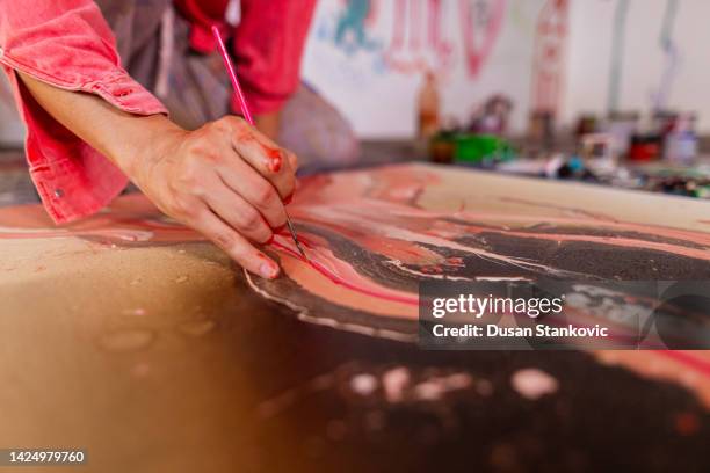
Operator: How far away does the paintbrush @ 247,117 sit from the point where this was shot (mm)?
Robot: Maybe 548 mm.
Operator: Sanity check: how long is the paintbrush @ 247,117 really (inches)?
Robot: It's 7.6 in long.
